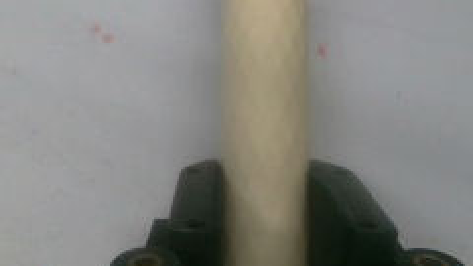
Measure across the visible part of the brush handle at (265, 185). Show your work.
True size ≈ 1.7 cm
Edge pixels: (225, 185), (306, 185)
Size in the image = 306 − 225 = 81 px
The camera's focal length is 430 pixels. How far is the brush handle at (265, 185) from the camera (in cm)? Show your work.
Depth = focal length × true size ÷ size in the image = 430 × 1.7 ÷ 81 = 9.0 cm
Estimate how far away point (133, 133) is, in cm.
13.2
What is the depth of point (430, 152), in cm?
12.9
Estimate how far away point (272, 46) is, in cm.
9.7
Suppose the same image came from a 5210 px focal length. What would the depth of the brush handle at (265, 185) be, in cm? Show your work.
Depth = focal length × true size ÷ size in the image = 5210 × 1.7 ÷ 81 = 109.3 cm
